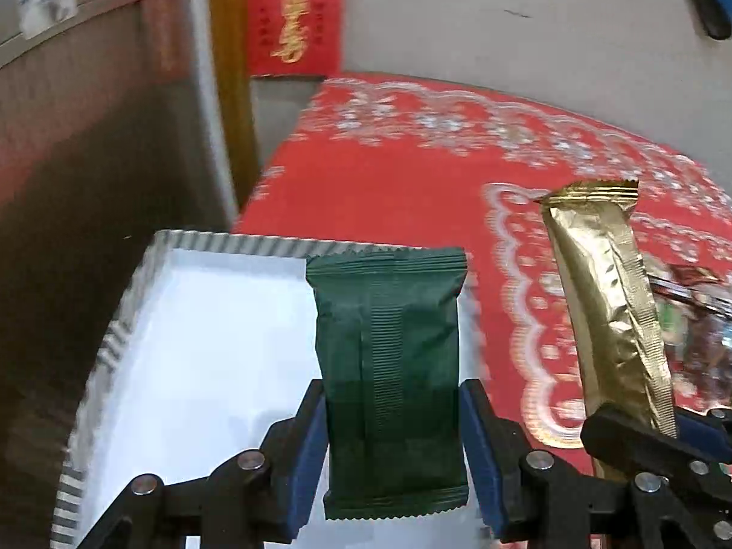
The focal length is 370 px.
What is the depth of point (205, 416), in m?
0.19
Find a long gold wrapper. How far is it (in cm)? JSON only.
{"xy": [609, 308], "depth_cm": 12.0}
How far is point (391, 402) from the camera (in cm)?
11.6
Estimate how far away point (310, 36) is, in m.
0.51
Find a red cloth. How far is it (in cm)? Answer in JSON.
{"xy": [413, 169], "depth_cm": 38.0}
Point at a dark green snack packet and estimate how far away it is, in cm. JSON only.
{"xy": [392, 380], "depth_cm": 11.6}
